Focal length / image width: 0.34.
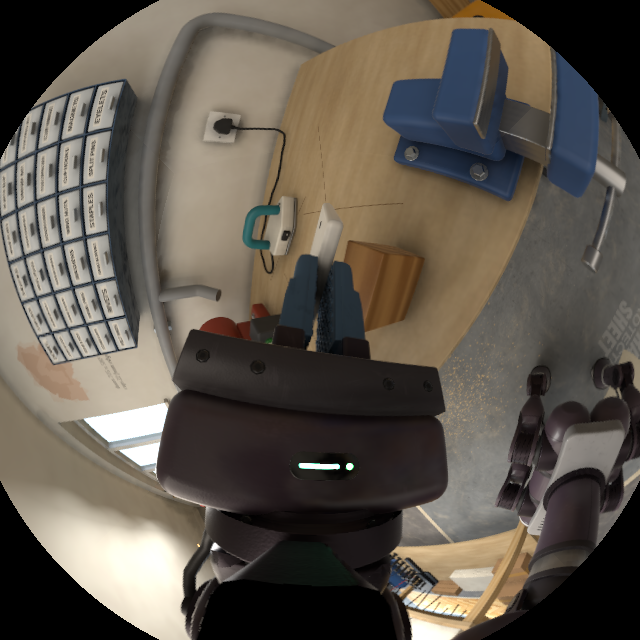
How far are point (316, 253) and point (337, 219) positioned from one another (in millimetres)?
29

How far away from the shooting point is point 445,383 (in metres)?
1.04

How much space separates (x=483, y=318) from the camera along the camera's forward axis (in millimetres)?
827

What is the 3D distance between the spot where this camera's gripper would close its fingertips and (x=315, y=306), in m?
0.01

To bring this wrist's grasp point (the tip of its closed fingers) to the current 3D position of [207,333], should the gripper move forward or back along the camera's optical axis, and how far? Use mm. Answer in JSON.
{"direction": "back", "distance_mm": 66}

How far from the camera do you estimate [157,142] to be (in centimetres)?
27.6

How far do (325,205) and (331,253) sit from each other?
67mm

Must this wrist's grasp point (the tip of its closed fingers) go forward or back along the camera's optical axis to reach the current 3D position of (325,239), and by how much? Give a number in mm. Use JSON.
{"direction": "back", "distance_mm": 21}

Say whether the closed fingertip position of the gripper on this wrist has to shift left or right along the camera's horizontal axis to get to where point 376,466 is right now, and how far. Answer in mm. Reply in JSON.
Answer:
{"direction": "right", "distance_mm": 17}

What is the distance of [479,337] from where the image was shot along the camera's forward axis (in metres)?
0.85

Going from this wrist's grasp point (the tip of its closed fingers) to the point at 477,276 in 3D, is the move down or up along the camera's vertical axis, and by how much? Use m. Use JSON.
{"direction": "up", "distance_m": 0.025}

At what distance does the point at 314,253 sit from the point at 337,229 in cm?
4.2

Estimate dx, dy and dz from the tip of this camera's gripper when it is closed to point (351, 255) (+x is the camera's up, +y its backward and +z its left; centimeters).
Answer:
(4.6, -9.1, -3.4)

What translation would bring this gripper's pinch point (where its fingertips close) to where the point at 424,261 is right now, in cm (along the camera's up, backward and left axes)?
(5.0, -11.2, -13.1)

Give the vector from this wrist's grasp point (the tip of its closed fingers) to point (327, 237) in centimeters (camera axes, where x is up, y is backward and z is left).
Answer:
(2.0, 2.2, -0.5)

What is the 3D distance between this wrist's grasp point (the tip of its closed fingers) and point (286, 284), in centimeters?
42.2

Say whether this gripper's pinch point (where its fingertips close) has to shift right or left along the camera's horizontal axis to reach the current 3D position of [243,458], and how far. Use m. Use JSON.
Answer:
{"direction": "left", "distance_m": 0.018}

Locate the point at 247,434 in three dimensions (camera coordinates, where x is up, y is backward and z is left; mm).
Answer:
(-30, -49, 19)

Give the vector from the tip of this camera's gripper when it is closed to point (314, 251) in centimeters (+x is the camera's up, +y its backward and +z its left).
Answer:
(2.6, -1.8, 0.3)

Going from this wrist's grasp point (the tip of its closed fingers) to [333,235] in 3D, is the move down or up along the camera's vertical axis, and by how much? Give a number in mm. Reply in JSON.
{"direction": "up", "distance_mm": 21}
